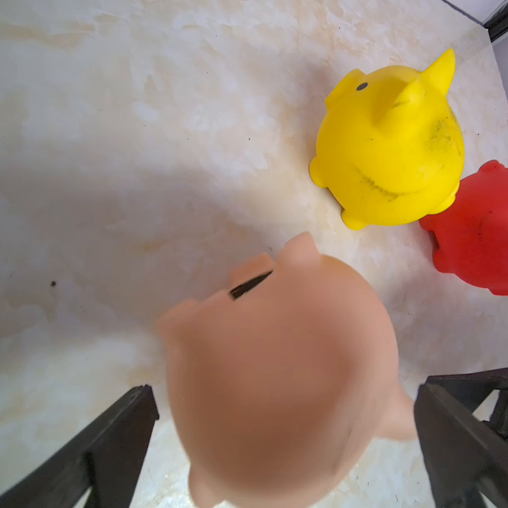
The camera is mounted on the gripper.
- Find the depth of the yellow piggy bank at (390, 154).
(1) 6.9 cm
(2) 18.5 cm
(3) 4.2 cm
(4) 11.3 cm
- (2) 18.5 cm
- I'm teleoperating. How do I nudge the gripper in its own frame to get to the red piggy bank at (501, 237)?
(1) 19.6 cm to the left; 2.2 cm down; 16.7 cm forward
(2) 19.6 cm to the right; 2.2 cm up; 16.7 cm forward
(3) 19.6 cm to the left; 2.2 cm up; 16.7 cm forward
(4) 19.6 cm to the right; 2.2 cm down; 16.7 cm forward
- (4) 19.6 cm to the right; 2.2 cm down; 16.7 cm forward
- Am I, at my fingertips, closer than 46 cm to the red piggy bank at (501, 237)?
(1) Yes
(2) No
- (1) Yes
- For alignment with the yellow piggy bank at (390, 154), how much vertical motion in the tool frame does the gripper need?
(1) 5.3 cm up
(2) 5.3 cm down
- (1) 5.3 cm up
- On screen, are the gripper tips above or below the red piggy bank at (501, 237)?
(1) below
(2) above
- (1) below
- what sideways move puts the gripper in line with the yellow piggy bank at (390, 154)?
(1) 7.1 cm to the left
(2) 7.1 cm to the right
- (2) 7.1 cm to the right
